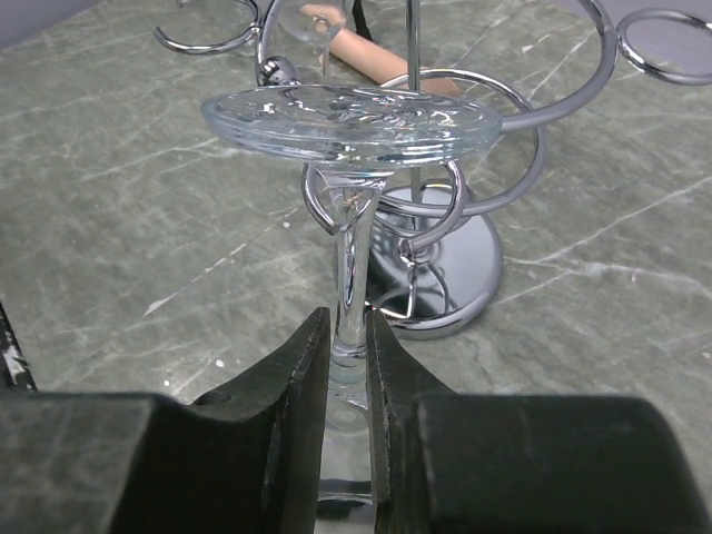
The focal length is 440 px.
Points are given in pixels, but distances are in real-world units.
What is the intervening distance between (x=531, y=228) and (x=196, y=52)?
1.524 ft

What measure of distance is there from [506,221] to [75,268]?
416mm

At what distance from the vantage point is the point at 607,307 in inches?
14.21

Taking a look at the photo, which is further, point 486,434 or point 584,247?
point 584,247

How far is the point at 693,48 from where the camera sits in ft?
1.526

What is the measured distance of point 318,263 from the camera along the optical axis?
0.402 m

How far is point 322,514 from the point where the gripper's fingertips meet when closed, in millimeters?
218

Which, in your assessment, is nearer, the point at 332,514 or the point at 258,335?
the point at 332,514

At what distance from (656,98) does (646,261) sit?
0.207 metres

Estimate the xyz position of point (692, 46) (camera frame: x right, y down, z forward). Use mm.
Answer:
(353, -234, 465)

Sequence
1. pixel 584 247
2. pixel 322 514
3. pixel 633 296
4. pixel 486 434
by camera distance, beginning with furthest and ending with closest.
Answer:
1. pixel 584 247
2. pixel 633 296
3. pixel 322 514
4. pixel 486 434

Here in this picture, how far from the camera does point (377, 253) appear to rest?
39.4 cm

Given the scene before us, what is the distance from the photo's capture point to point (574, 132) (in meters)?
0.450

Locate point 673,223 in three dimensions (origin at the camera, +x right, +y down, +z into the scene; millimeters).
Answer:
(280, -38, 392)

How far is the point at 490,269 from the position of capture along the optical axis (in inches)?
15.07

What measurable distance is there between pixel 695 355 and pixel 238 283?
382 millimetres

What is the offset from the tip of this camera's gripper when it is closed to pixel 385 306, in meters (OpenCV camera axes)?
(0.023, 0.016, 0.214)

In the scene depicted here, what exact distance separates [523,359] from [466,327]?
5.0 centimetres

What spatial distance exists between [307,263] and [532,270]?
0.200 meters

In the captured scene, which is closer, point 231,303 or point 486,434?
point 486,434

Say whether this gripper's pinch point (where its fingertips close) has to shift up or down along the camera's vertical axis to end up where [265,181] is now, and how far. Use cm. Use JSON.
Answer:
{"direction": "up", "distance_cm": 10.4}

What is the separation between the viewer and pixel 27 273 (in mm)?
424

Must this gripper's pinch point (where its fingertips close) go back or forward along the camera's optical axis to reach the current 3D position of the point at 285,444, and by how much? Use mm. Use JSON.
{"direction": "back", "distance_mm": 84}

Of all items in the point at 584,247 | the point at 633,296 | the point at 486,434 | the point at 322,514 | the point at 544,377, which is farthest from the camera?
the point at 584,247

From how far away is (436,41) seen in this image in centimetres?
53.4

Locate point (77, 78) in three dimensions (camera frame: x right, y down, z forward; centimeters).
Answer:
(-37.0, -24.0, 55.8)

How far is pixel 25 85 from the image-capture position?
0.560 meters
